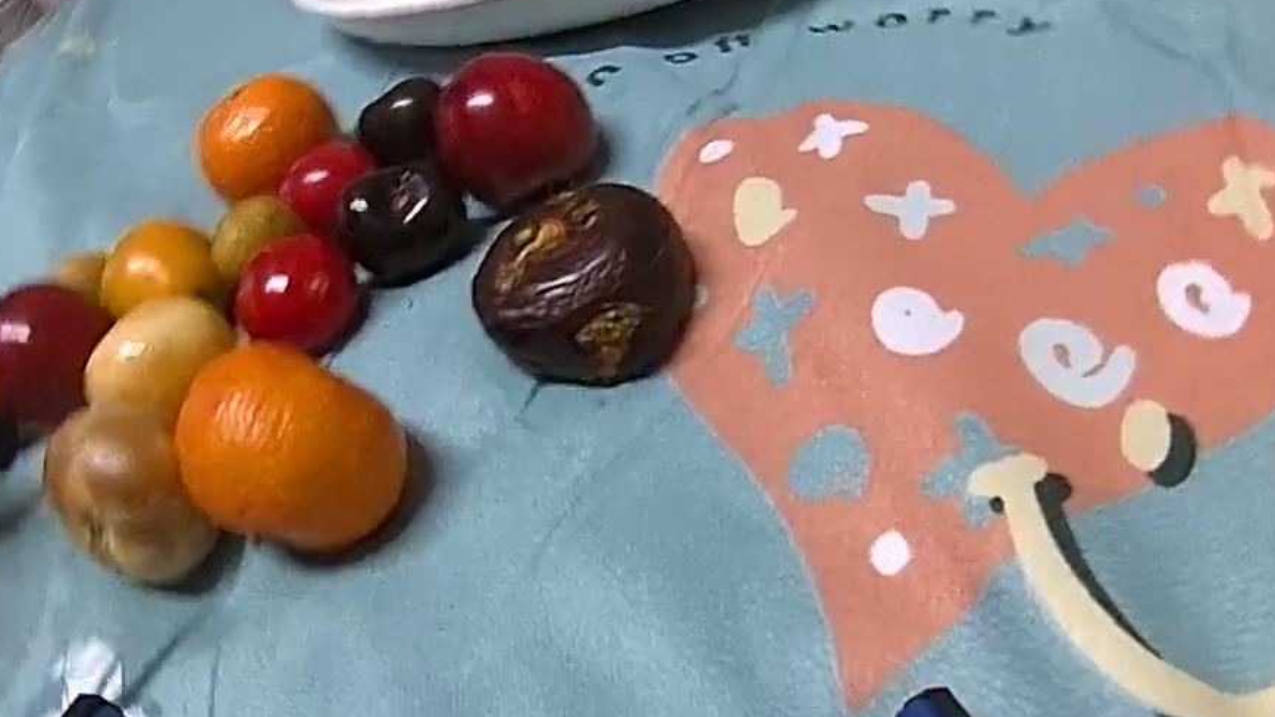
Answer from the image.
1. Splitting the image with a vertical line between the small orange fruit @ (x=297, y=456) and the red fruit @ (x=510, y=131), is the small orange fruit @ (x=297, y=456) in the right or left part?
left
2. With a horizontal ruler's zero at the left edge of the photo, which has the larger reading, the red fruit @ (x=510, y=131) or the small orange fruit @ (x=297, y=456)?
the red fruit
